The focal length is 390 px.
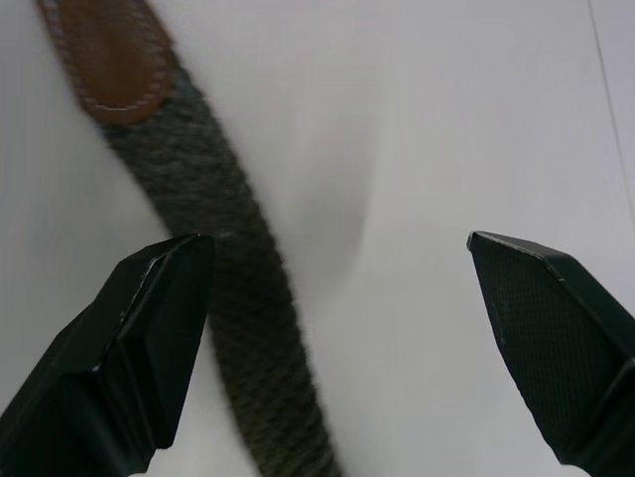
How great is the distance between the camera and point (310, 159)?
11.9cm

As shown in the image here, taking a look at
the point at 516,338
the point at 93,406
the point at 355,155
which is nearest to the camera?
the point at 93,406

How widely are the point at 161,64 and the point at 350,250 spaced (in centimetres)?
7.3

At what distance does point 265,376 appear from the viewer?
0.330 feet

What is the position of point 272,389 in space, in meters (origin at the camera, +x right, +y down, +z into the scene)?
(-0.011, 0.039, 0.100)

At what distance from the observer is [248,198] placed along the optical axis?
0.108 m

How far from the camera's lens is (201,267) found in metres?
0.088

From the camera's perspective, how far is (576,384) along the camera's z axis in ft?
0.205

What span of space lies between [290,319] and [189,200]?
0.041 meters

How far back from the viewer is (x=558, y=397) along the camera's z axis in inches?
2.61

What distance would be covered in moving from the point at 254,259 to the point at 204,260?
0.067ft

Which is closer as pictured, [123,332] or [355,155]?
[123,332]

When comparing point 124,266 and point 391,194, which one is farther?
point 391,194

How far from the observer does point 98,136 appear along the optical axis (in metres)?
0.094

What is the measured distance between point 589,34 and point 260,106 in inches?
6.31

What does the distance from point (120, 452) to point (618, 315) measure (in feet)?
0.266

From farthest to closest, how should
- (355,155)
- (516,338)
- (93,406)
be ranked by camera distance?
1. (355,155)
2. (516,338)
3. (93,406)

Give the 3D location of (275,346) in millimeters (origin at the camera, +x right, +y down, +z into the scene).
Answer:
(-11, 29, 104)

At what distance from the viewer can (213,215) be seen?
0.338 feet

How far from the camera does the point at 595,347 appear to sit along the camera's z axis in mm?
61

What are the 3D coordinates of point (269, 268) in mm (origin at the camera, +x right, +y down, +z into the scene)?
(-13, 9, 109)

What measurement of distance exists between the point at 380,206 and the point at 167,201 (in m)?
0.066
